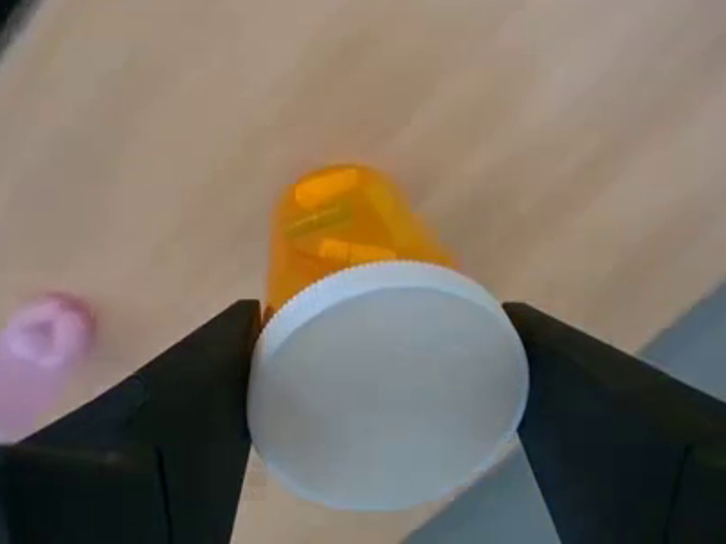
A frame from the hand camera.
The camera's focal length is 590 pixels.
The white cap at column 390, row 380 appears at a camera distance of 4 in.
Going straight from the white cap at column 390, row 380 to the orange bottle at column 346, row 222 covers 2 in.
